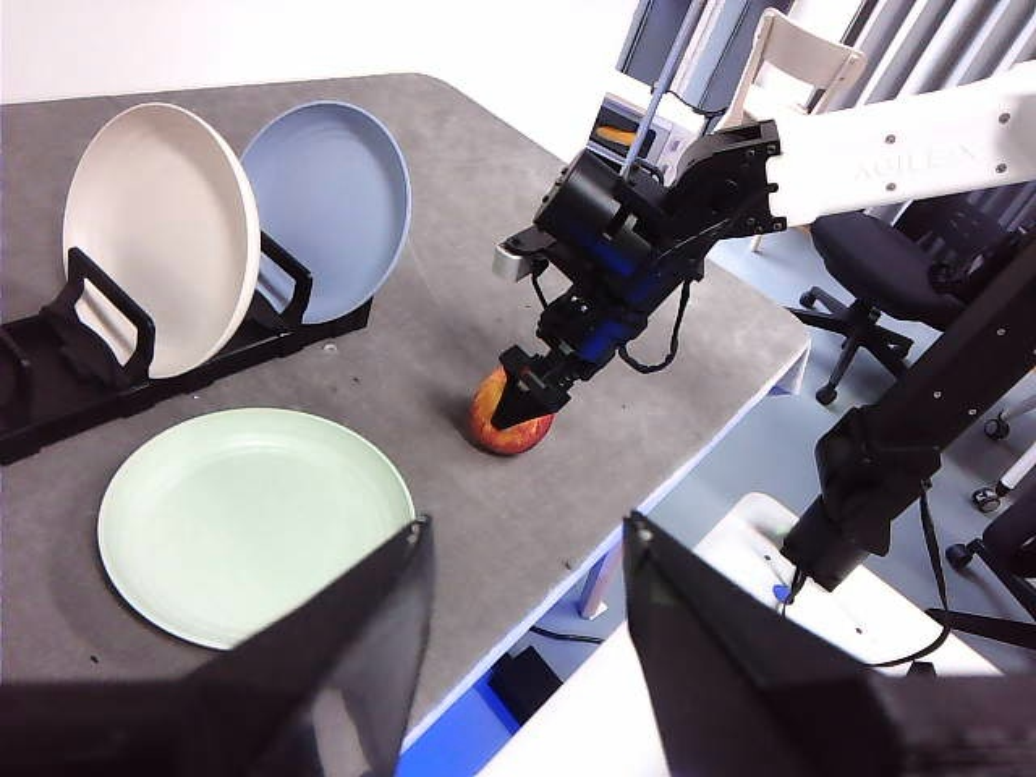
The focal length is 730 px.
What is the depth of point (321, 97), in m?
1.050
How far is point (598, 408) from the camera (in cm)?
73.1
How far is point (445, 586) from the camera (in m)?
0.530
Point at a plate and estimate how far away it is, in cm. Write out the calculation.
Pixel: (235, 513)
Edges: (123, 598), (349, 430)
Span in the image = sqrt((349 - 123)**2 + (598 - 430)**2) = 282 px
True span ~ 19.4 cm
Depth = focal length * true span / span in the image = 730 * 19.4 / 282 = 50.2 cm
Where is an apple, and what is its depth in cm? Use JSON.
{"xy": [512, 441], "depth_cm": 61.8}
